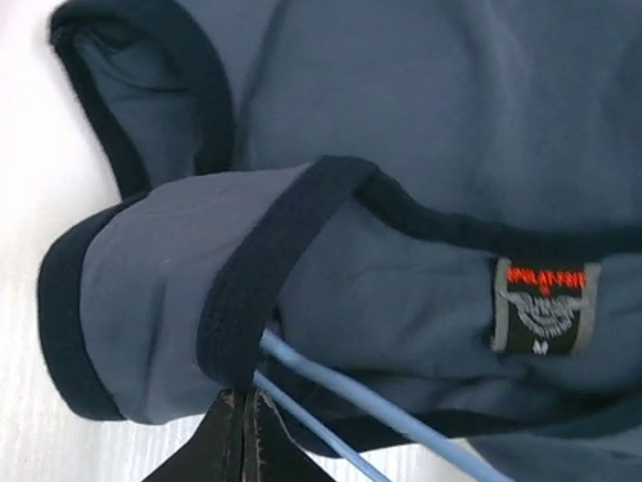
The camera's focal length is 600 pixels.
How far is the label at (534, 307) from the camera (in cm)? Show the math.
Actual span ≈ 3.9 cm
Opposite edges: (496, 306), (595, 311)
Apparent span = √((595 - 496)² + (311 - 306)²) = 99 px
Distance from the camera = focal length × actual span / apparent span = 600 × 3.9 / 99 = 23.6 cm
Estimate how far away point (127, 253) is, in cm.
16.5
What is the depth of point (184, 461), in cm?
9.9
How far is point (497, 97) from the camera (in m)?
0.230
